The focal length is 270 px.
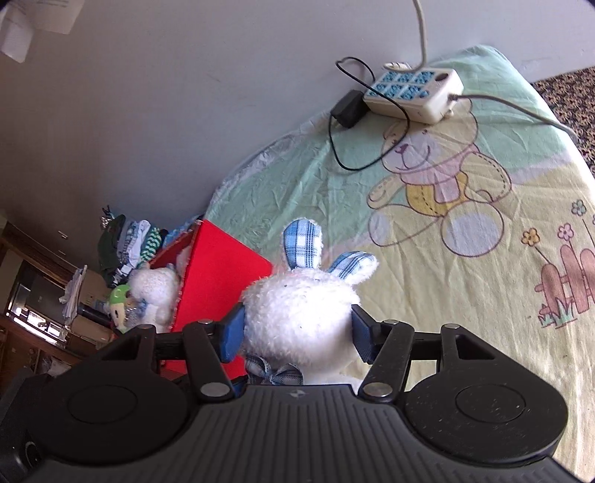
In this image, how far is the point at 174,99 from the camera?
0.561 metres

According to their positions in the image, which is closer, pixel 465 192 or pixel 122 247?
pixel 465 192

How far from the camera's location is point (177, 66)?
1.575ft

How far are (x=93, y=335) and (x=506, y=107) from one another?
5.670 ft

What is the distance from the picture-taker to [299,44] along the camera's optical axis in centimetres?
42.5

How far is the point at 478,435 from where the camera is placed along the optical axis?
0.119ft

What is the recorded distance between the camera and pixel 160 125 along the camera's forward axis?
0.629 m

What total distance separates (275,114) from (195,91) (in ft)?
0.655

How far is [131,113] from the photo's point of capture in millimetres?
598

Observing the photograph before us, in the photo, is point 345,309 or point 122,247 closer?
point 345,309

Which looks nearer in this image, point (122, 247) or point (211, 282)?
point (211, 282)

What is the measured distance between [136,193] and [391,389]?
1.079 metres

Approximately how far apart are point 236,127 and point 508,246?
60.7cm

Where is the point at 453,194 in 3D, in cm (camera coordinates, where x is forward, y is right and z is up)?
(26.0, 16.4, 4.9)

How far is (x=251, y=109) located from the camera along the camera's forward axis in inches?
22.35

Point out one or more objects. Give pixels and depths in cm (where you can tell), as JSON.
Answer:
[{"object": "bear-print cloth", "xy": [483, 334]}, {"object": "red box", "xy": [219, 275], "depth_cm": 32.8}]

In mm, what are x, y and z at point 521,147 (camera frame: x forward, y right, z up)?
(216, 241, 101)

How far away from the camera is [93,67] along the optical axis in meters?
0.458
